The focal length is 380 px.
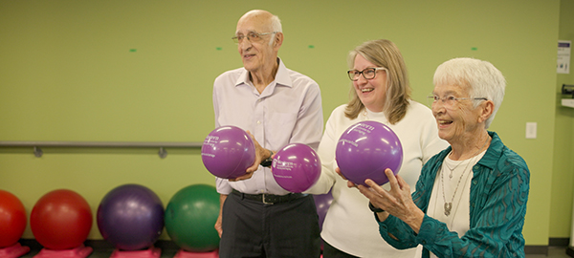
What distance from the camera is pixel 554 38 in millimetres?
3871

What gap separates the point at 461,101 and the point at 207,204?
2585 mm

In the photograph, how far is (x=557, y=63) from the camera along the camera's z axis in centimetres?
400

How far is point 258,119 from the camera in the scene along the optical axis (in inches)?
78.1

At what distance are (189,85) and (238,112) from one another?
2.04m

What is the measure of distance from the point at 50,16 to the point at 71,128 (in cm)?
114

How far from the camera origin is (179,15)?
3.86 meters

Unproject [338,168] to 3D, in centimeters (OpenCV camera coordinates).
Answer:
(19, 15, 142)

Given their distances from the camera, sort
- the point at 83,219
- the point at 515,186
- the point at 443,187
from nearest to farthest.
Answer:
the point at 515,186 < the point at 443,187 < the point at 83,219

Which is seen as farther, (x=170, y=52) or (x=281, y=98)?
(x=170, y=52)

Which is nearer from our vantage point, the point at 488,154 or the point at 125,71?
the point at 488,154

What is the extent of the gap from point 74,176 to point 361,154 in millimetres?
3588

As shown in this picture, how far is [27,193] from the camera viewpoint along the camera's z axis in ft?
12.9

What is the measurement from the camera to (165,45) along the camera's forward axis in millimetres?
3871

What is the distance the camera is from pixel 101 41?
386 cm

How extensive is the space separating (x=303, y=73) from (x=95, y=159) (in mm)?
2312

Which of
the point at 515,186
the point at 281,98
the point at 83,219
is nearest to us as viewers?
the point at 515,186

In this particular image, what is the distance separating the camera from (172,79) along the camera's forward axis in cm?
388

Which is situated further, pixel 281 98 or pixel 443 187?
pixel 281 98

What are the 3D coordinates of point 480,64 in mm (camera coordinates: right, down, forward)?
(632, -211, 1243)

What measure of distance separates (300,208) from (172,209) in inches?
74.0

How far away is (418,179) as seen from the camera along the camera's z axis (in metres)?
1.54

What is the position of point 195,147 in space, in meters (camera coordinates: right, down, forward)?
(-0.94, 0.19, 3.91)
